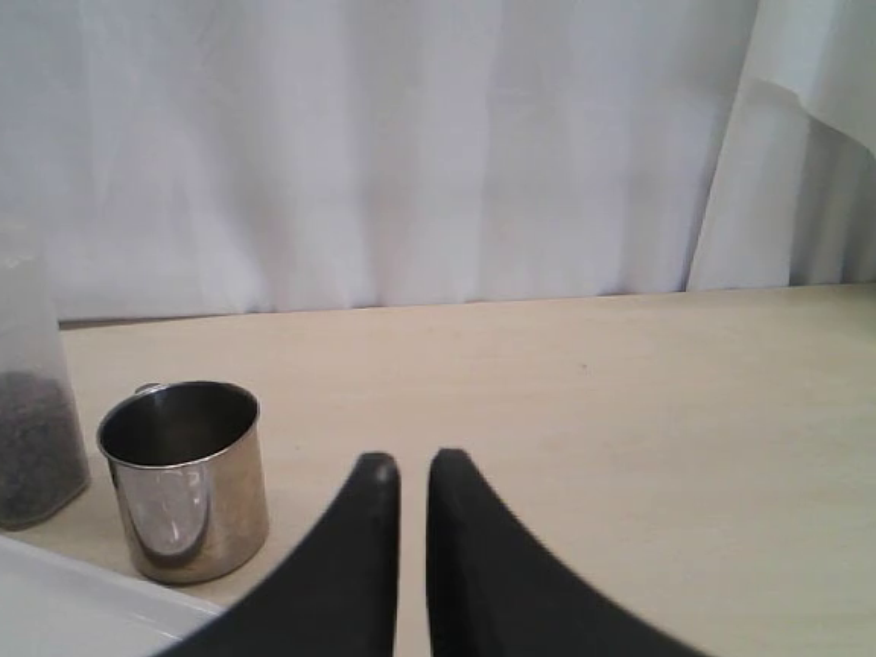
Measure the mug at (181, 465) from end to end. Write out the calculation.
Actual size ≈ 10.9 cm
Endpoints: (175, 383), (190, 581)
Apparent size = √((190 − 175)² + (581 − 383)²) = 199 px
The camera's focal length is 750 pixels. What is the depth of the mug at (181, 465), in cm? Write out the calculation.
Distance from the camera = focal length × actual size / apparent size = 750 × 10.9 / 199 = 41.1 cm
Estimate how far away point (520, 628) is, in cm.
6.7
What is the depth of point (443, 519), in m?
0.09
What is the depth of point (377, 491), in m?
0.10
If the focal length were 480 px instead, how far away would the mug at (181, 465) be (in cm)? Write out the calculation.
Distance from the camera = focal length × actual size / apparent size = 480 × 10.9 / 199 = 26.3 cm
